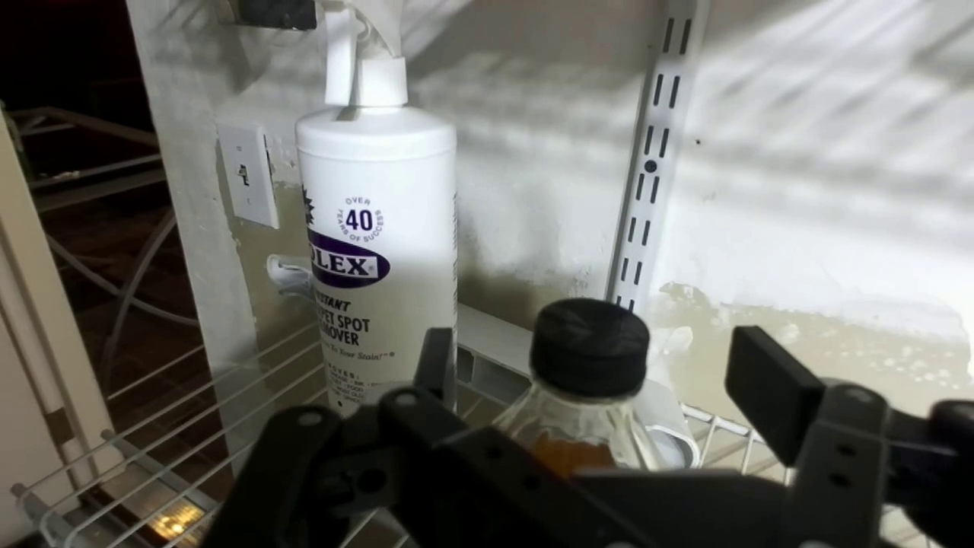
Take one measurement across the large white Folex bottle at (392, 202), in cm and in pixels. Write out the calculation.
Actual span: about 7.5 cm
Endpoints: (305, 212), (455, 195)
Apparent span = sqrt((455 - 305)^2 + (212 - 195)^2) = 151 px
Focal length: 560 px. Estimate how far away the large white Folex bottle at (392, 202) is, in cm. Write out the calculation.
Depth = focal length * actual span / apparent span = 560 * 7.5 / 151 = 27.8 cm
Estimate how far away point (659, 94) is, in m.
0.355
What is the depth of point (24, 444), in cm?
139.7
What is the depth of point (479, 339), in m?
0.427
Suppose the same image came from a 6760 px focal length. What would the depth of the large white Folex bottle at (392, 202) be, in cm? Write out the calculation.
Depth = focal length * actual span / apparent span = 6760 * 7.5 / 151 = 335.8 cm
